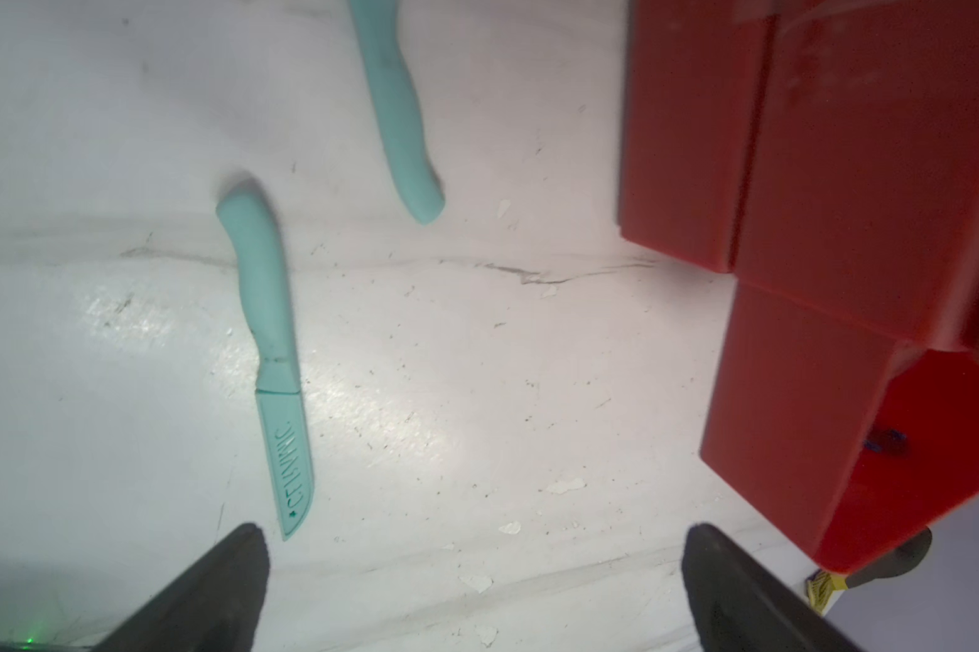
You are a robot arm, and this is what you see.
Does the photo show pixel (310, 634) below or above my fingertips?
Below.

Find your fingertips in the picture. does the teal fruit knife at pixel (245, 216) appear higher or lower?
Higher.

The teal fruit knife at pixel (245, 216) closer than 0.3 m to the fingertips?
Yes.

